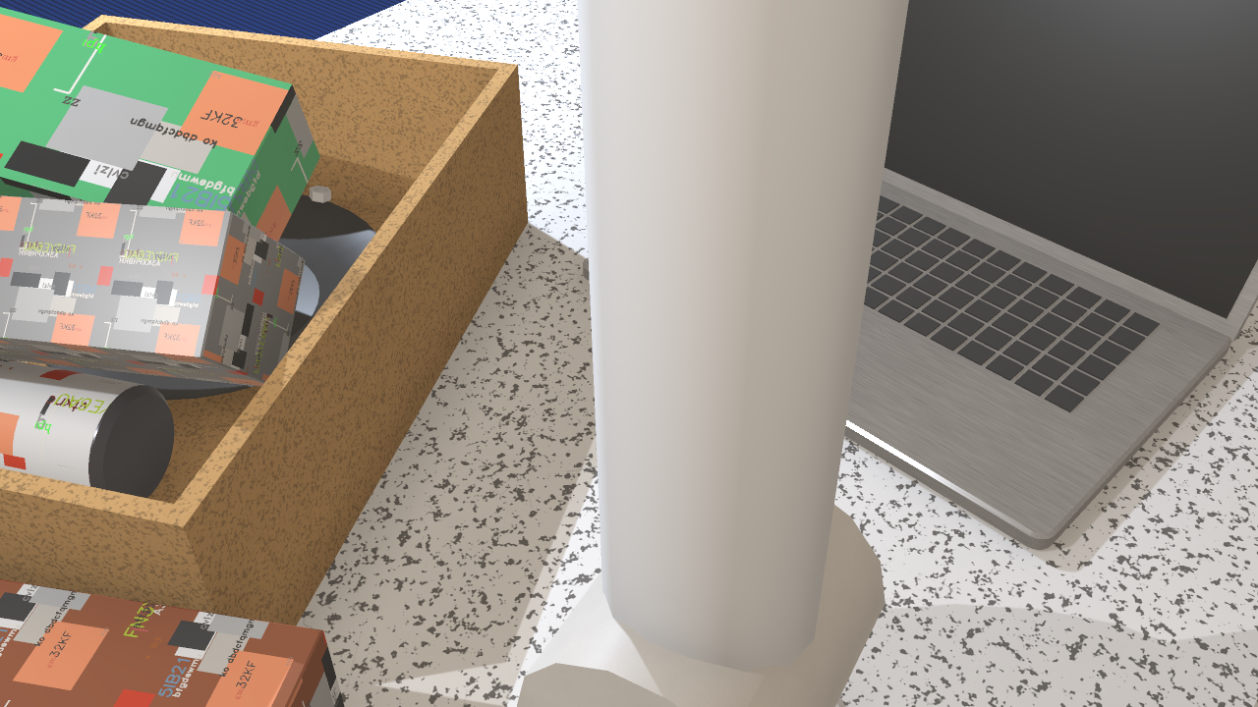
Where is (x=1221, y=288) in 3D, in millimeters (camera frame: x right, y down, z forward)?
(357, -39, 692)

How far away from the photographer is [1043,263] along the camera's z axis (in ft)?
2.463

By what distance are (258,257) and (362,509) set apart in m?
0.148

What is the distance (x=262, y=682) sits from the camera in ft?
1.433

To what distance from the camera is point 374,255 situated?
1.868ft

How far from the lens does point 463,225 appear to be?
680mm

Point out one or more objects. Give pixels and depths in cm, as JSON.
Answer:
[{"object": "nut", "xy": [319, 193], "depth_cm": 77.9}]

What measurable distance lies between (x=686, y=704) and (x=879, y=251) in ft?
1.533

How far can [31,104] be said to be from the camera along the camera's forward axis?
58.1 centimetres

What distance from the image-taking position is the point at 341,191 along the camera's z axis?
82.0cm

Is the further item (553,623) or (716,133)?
(553,623)

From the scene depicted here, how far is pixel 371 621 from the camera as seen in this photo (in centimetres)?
54.7

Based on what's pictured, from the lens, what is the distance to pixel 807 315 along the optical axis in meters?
0.279

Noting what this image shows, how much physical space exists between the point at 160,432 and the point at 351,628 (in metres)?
0.154

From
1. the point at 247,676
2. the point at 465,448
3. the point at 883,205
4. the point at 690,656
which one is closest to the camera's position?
the point at 690,656

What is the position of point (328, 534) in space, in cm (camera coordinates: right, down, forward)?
(-14.8, 8.9, 56.4)

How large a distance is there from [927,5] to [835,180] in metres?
0.586
